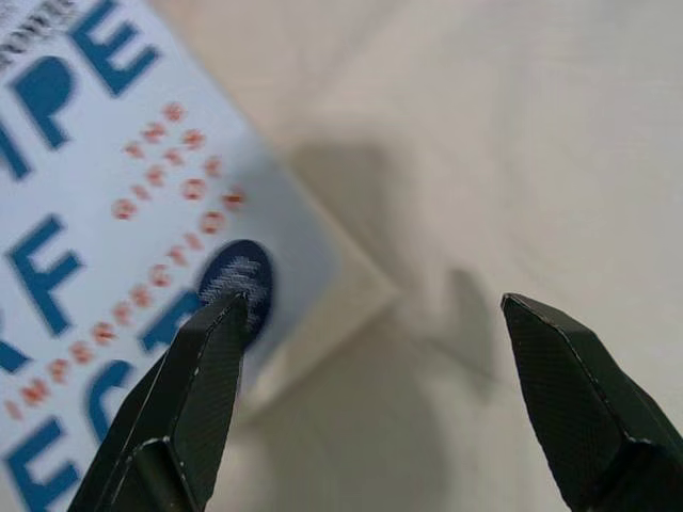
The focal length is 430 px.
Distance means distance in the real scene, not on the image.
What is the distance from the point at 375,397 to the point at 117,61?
15.3 cm

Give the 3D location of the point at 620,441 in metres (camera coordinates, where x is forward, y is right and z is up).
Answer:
(0.065, 0.042, -0.029)

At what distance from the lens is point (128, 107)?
0.514 ft

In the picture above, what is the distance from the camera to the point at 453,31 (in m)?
0.169

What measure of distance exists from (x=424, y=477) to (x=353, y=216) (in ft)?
0.263

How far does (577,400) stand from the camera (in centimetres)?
7.6

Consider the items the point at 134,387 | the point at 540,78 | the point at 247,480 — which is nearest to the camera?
the point at 134,387

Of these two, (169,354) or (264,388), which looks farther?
(264,388)

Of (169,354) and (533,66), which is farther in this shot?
(533,66)

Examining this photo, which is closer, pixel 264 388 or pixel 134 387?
pixel 134 387

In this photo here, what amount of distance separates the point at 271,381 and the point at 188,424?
2.11 inches

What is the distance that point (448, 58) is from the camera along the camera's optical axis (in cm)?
16.5

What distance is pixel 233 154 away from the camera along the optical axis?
0.148 metres

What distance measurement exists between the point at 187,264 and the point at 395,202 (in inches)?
2.72

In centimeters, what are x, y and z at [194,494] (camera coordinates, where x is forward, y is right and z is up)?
(7.1, -2.4, -4.1)

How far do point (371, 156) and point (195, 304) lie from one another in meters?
0.075

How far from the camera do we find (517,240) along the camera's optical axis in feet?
0.456

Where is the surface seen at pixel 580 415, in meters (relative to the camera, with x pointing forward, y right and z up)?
(0.075, 0.042, -0.029)

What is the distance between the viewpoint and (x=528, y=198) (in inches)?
5.67

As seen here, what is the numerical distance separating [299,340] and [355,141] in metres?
0.072

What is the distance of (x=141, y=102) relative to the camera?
15.7 centimetres

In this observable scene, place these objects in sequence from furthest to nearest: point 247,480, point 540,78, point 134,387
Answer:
point 540,78, point 247,480, point 134,387

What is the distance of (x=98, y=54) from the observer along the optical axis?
16.6 cm
